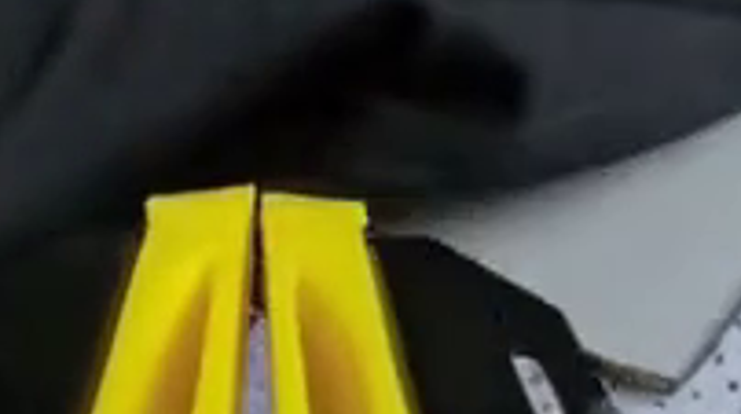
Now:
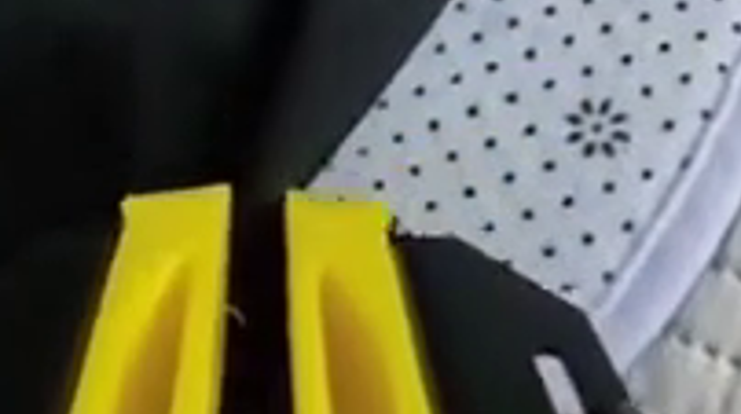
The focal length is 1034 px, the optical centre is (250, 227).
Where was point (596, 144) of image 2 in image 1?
out of view
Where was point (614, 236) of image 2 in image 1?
out of view
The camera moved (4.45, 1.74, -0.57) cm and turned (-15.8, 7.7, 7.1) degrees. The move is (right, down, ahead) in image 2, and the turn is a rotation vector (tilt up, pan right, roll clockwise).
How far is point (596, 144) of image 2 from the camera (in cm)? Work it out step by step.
In image 1: out of view, so can't triangulate
Depth ≈ 17.5 cm
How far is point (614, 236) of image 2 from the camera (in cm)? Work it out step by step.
In image 1: out of view, so can't triangulate
Depth ≈ 17.2 cm
